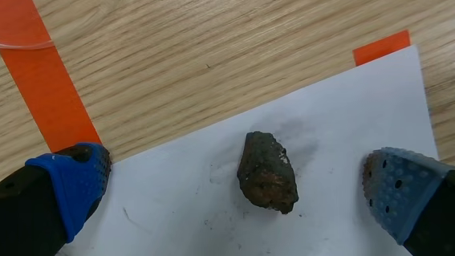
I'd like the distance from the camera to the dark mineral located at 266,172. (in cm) about 10.4cm
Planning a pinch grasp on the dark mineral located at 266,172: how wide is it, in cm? about 1.8cm
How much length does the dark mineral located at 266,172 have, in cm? about 2.8cm
